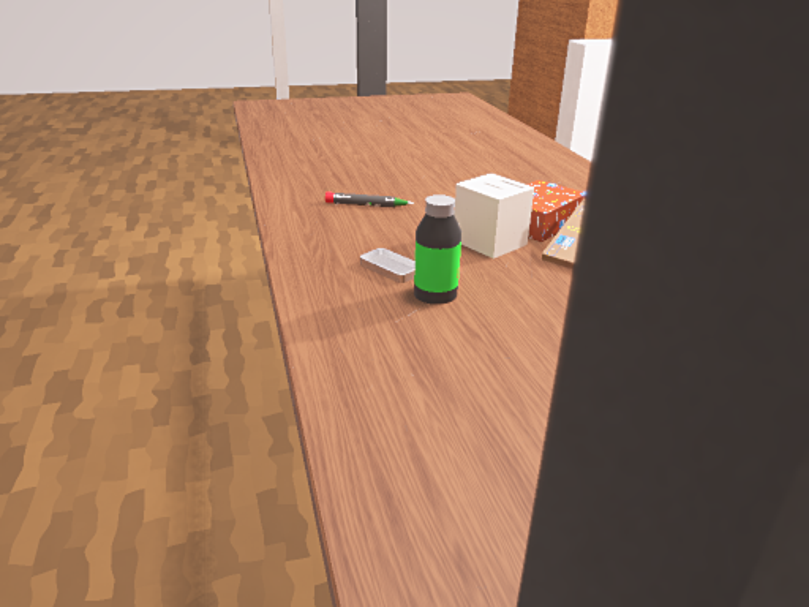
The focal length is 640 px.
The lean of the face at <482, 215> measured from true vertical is 0°.
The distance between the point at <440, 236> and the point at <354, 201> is 31.5 centimetres.
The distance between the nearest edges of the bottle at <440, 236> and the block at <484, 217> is 9.7 centimetres.
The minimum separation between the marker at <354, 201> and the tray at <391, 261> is 16.2 centimetres.
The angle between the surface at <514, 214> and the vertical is 0°.
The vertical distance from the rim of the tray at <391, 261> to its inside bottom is 0.8 centimetres.
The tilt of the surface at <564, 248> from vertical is 70°.
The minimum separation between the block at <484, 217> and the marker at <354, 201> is 11.8 centimetres.
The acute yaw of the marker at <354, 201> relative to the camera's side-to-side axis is 8°.
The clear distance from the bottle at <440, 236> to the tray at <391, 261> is 1.8 centimetres.
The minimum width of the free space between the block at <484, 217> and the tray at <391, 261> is 9.5 centimetres.
